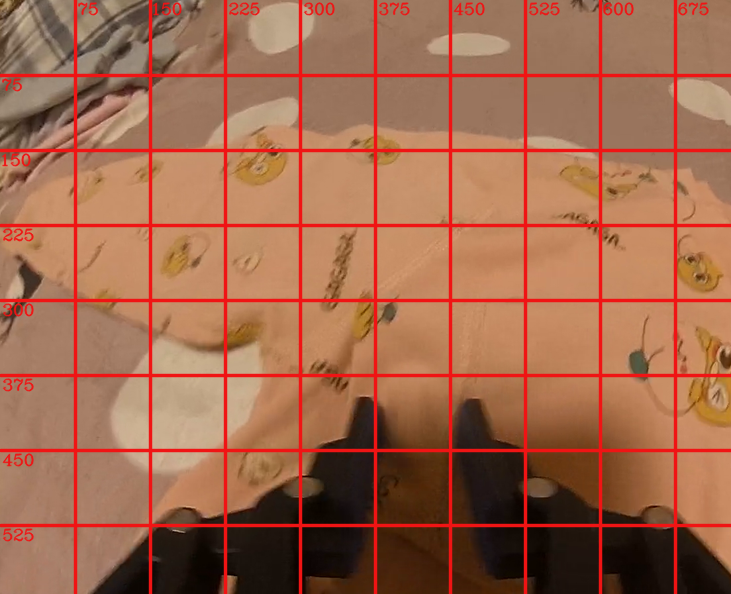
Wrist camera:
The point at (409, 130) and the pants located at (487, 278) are 12.6 cm apart.
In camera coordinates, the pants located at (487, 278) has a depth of 12.4 cm.
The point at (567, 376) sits 9.8 cm from the camera.
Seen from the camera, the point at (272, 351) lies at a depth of 13.8 cm.
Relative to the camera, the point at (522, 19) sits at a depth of 28.9 cm.
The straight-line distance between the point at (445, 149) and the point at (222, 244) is 11.2 cm.
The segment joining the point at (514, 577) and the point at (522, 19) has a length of 40.0 cm.
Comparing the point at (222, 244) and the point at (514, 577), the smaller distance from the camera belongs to the point at (514, 577).
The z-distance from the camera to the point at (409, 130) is 21.3 cm.
